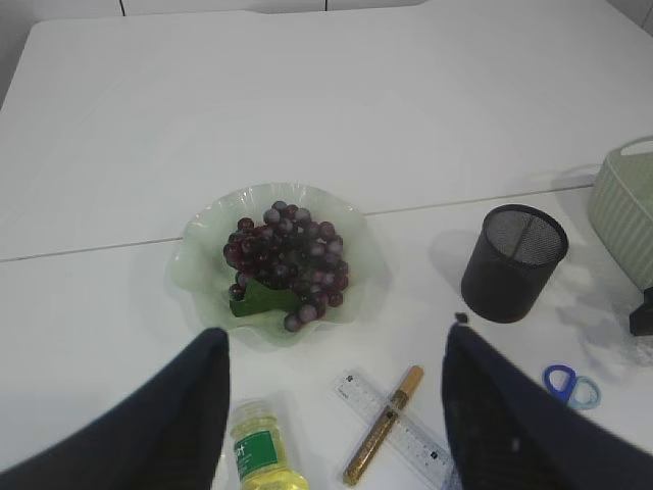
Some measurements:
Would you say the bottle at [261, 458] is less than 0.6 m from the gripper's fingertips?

Yes

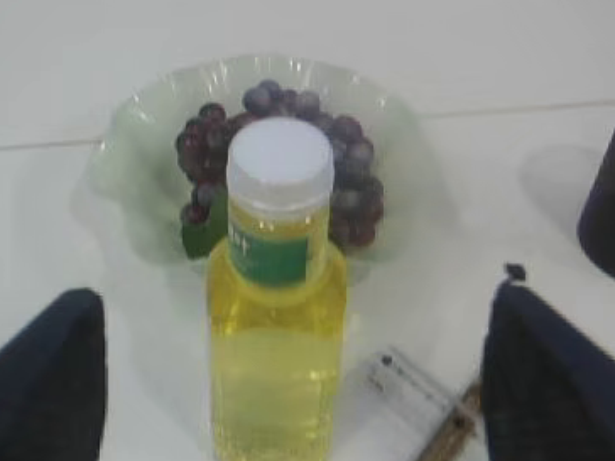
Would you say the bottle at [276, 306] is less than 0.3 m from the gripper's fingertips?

Yes

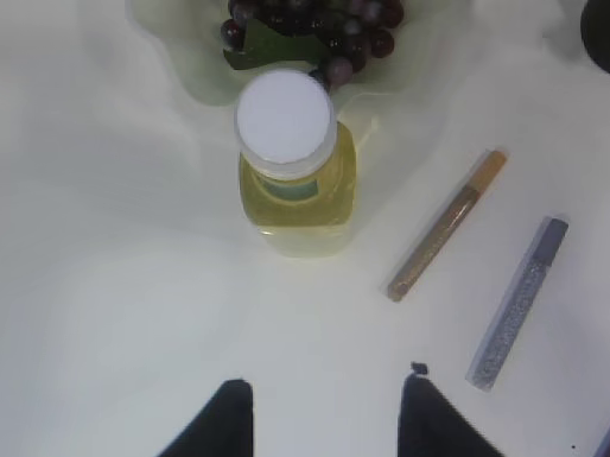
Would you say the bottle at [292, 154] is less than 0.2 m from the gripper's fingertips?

Yes

